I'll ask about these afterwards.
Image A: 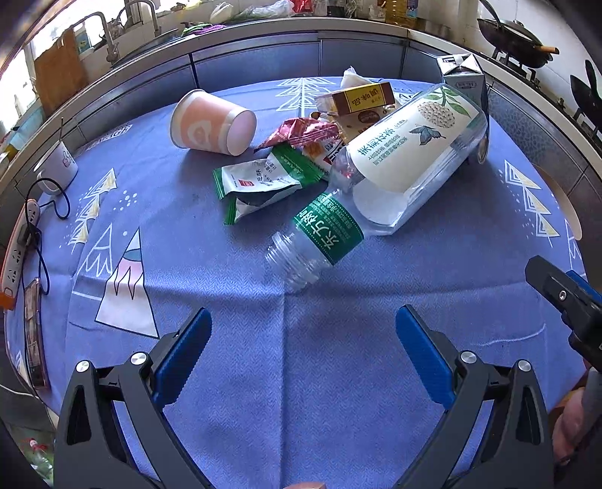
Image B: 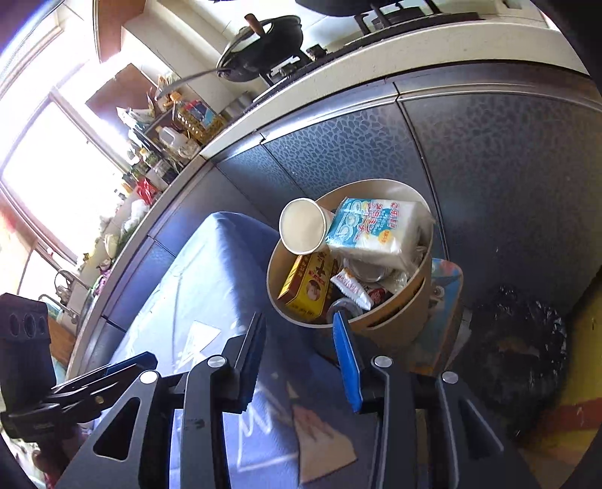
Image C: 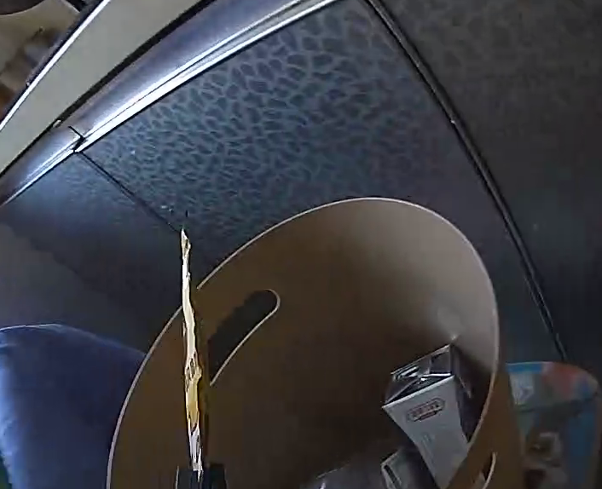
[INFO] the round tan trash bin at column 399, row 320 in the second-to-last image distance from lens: 21.5cm
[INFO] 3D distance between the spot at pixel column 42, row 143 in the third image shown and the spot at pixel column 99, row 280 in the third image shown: 35.3cm
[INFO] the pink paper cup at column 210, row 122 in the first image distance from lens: 19.0cm
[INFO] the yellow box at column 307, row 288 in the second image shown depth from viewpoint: 25.8cm
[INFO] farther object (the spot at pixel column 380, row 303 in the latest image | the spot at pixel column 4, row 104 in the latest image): the spot at pixel column 4, row 104 in the latest image
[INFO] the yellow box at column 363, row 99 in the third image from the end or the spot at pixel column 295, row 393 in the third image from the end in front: the spot at pixel column 295, row 393 in the third image from the end
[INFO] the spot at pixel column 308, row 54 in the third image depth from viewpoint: 30.5cm
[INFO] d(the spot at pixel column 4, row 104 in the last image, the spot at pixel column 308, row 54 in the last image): 87.3cm
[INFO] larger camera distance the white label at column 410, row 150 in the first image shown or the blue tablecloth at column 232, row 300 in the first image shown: the blue tablecloth
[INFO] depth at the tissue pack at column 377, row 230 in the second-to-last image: 20.3cm
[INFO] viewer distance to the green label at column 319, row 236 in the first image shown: 13.0cm
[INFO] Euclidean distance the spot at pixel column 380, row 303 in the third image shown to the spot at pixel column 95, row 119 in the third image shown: 31.0cm
